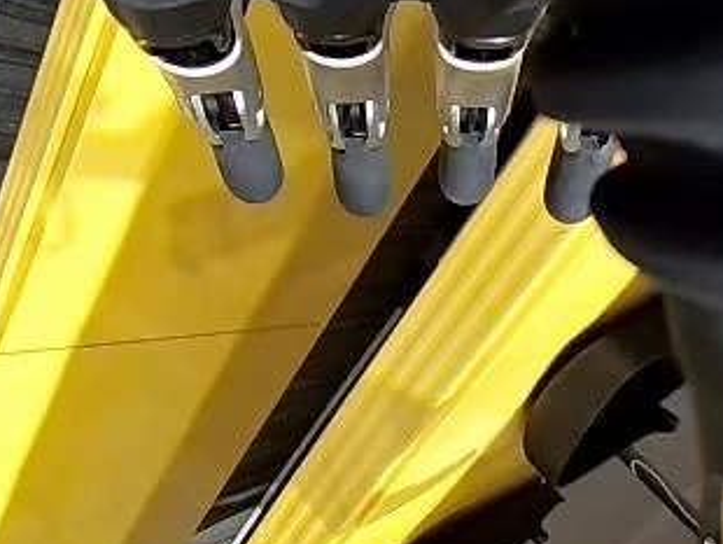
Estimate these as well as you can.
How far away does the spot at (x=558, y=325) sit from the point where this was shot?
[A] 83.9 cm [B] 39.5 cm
B
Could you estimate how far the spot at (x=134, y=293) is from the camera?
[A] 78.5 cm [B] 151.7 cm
A
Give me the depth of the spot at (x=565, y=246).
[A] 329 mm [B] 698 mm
A
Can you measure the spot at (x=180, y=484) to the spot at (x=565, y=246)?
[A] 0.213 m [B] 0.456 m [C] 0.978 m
C
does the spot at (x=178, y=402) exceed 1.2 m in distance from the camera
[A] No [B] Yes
A
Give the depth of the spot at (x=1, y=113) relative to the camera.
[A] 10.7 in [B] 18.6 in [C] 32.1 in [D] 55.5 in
C
